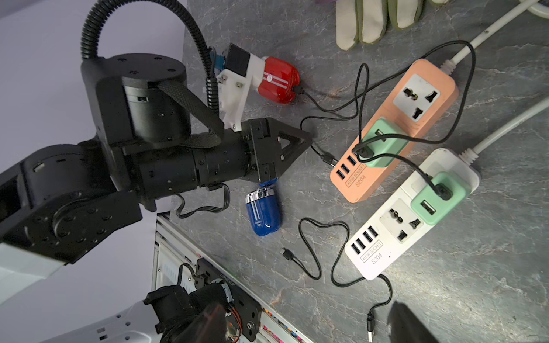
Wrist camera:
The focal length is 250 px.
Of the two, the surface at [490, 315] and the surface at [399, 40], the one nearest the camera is the surface at [490, 315].
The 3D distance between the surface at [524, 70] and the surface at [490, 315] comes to 223 mm.
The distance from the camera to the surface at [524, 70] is 202 mm.
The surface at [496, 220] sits 217 mm from the camera.
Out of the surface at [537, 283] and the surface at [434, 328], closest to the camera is the surface at [537, 283].
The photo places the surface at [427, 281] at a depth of 260 mm.
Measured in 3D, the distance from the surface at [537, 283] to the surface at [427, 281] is 95 mm.
